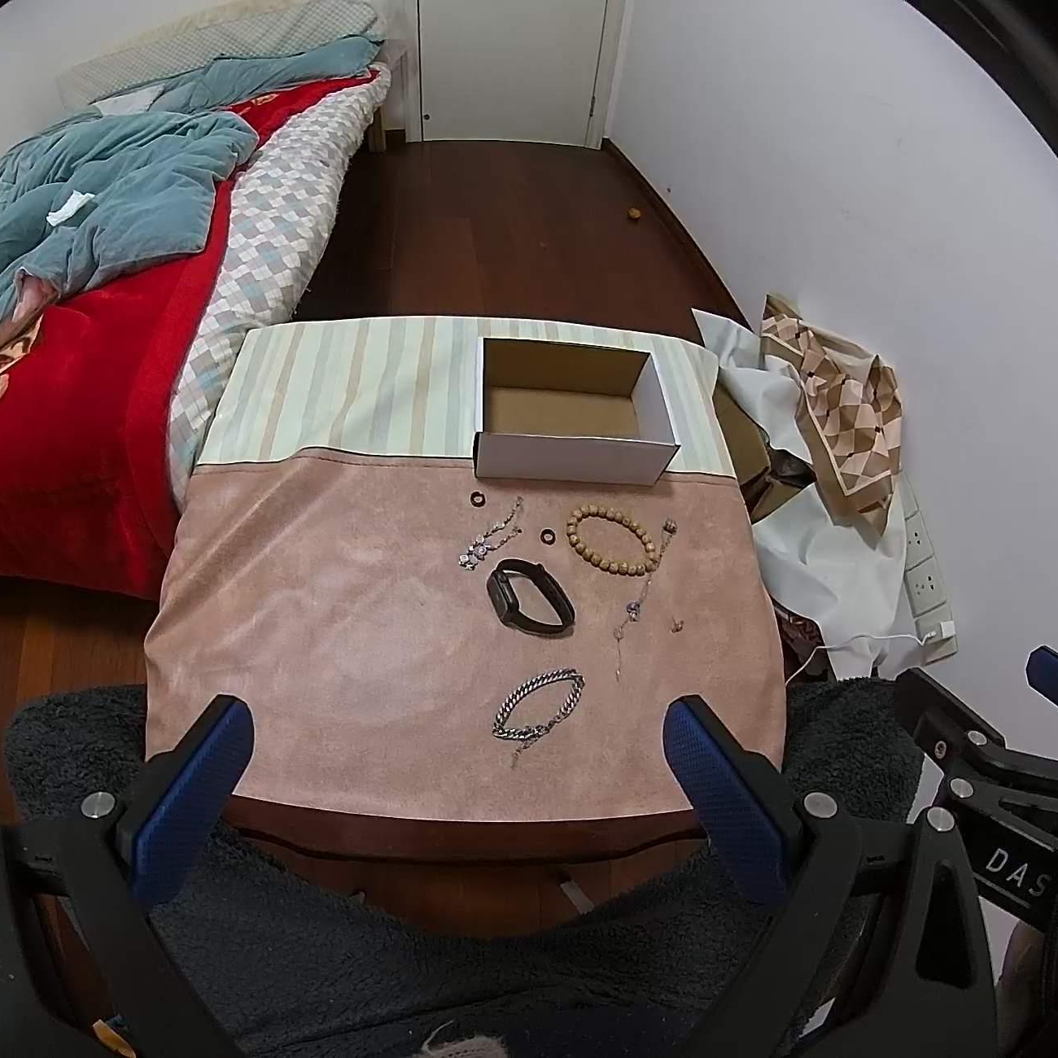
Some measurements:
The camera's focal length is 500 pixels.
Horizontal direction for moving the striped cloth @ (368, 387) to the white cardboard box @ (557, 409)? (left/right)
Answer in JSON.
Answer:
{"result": "right"}
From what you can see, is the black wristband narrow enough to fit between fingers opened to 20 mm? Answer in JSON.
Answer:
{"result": false}
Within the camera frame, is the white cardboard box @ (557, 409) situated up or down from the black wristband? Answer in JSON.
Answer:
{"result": "up"}
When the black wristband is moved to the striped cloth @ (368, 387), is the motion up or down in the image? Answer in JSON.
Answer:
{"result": "up"}
